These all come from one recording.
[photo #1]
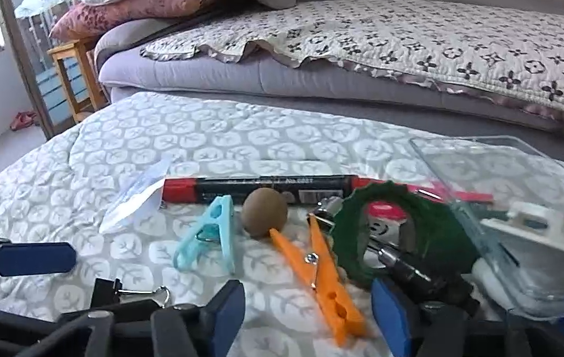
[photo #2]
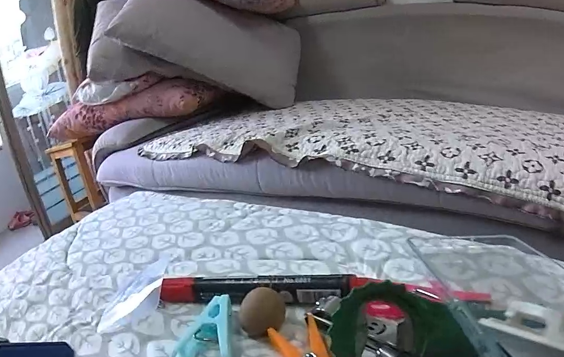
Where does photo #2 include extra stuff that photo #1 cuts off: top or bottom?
Top.

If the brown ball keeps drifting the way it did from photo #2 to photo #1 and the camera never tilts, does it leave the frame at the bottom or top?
Top.

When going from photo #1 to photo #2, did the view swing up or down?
Up.

